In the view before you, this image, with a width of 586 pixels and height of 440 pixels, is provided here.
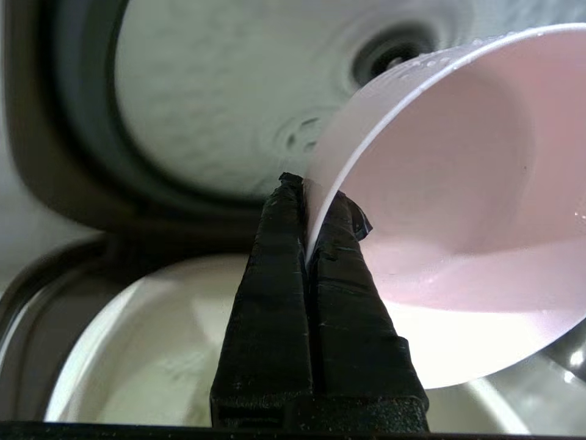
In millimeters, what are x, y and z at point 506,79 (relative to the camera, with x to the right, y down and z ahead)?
(74, -49, 143)

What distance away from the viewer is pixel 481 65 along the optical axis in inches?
5.51

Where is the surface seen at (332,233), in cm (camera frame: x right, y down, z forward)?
(1.1, 0.4, 10.9)

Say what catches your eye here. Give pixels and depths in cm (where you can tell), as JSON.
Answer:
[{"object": "bowl", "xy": [482, 201], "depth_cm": 17.7}, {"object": "lid", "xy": [55, 153]}]

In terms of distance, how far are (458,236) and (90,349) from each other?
0.567 feet

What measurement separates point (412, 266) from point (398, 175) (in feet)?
0.15

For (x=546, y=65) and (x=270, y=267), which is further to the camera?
(x=546, y=65)

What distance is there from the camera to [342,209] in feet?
0.39

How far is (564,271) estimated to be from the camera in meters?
0.17

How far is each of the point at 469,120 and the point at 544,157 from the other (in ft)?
0.12

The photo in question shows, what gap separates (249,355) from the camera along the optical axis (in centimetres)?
7.5

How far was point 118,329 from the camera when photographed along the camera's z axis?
0.624 ft

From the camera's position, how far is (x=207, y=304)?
24.6 cm

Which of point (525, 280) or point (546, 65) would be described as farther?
point (525, 280)

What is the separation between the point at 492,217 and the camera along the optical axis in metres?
0.18

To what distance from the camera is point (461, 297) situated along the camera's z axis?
17.8 cm

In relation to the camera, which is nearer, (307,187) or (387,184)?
(307,187)

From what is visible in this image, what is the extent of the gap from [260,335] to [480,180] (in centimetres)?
13.2
